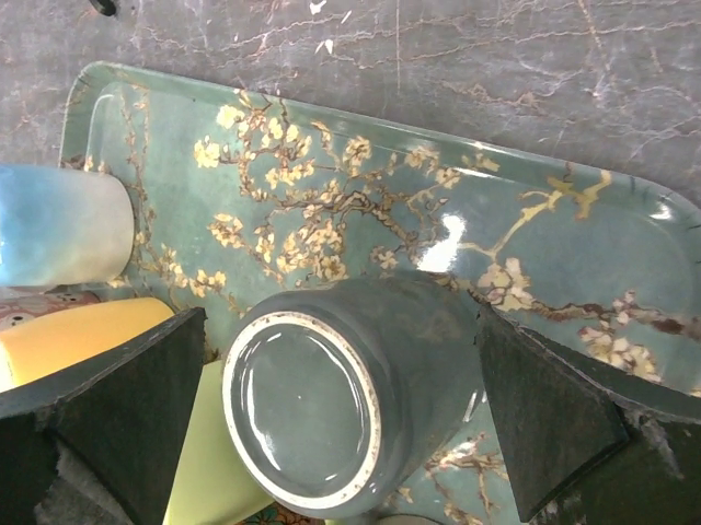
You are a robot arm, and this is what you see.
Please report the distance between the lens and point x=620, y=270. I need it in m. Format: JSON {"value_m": 0.191}
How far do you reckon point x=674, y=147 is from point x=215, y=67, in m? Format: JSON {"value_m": 0.265}
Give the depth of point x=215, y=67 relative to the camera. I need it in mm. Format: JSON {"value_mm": 313}
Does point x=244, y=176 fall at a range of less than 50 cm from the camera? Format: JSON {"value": true}
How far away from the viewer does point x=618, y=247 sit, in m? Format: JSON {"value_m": 0.191}
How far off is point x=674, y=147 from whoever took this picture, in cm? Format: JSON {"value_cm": 18.3}
